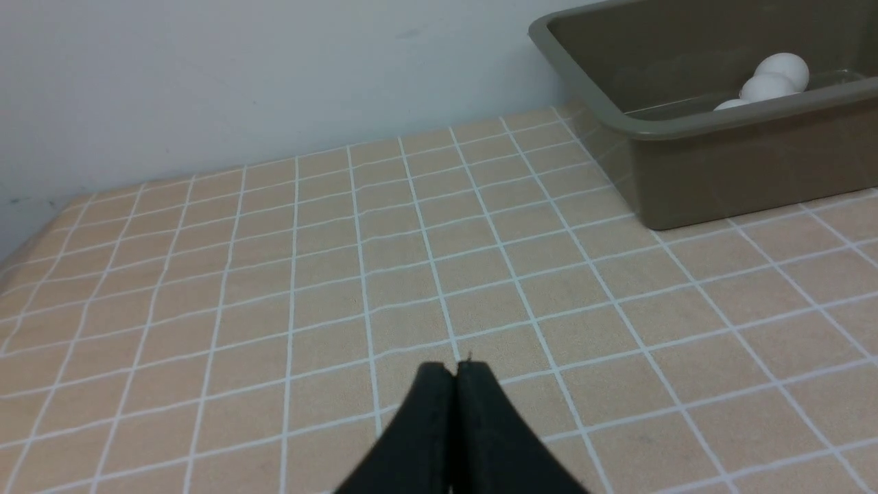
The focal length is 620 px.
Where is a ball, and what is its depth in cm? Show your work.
Location: (785, 64)
Opposite edges: (764, 60), (809, 78)
Apparent size = √((809 − 764)² + (78 − 60)²) = 48 px
Real size ≈ 3.6 cm
Depth = focal length × real size / apparent size = 620 × 3.6 / 48 = 46.5 cm
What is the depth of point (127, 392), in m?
0.357
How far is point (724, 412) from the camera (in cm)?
28.6
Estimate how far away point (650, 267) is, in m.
0.375
